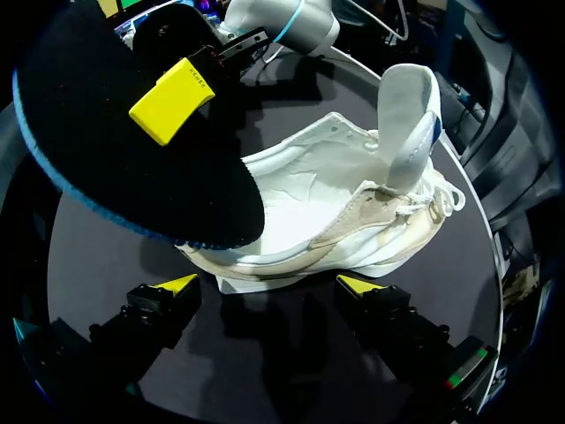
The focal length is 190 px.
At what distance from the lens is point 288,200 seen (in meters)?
0.17

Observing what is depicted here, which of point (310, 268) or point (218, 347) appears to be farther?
point (218, 347)

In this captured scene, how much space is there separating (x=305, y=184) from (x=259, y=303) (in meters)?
0.12

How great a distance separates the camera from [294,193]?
6.44 inches

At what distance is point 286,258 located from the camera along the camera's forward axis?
0.10m

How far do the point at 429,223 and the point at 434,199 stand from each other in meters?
0.03

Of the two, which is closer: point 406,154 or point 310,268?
point 406,154

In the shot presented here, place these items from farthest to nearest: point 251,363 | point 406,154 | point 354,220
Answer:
point 251,363, point 354,220, point 406,154

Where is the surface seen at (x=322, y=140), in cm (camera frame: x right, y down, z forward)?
(3.1, -4.7, 11.6)

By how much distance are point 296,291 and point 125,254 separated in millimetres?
224

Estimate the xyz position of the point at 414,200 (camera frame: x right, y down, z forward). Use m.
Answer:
(0.092, -0.007, 0.099)

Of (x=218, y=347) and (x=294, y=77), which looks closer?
(x=218, y=347)

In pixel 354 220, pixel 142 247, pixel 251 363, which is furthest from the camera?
pixel 142 247

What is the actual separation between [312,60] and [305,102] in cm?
30.2

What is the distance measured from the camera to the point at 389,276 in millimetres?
167

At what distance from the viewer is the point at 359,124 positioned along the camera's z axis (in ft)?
0.90

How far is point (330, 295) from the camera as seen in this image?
0.16m

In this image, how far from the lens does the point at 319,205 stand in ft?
0.55

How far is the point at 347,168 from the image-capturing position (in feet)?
0.45

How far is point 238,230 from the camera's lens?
86 mm

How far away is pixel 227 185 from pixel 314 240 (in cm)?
5.3

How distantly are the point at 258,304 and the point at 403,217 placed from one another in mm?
148

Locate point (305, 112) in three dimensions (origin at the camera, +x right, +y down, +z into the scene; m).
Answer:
(0.051, -0.170, 0.288)
